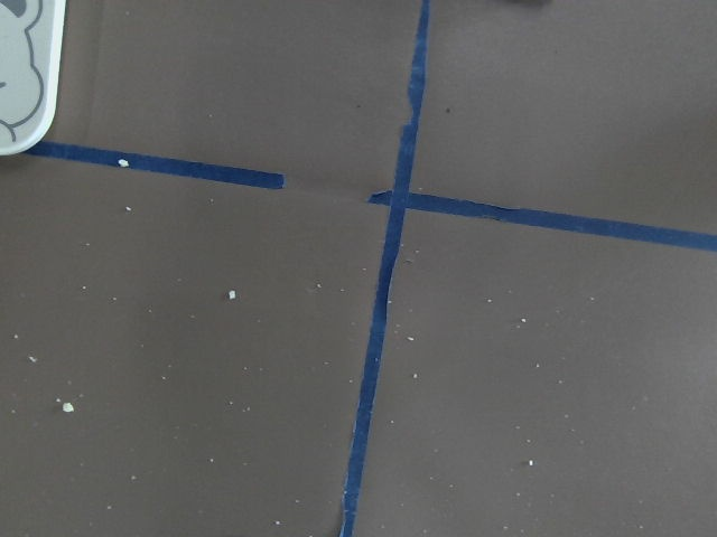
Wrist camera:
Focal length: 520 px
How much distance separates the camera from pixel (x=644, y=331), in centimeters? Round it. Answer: about 32 centimeters
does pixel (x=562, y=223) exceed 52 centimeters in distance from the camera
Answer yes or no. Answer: no
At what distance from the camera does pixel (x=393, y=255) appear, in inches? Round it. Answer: about 13 inches
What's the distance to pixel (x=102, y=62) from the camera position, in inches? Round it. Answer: about 13 inches
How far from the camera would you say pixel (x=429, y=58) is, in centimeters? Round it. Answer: about 31 centimeters
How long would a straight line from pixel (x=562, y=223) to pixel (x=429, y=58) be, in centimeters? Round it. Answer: about 13 centimeters
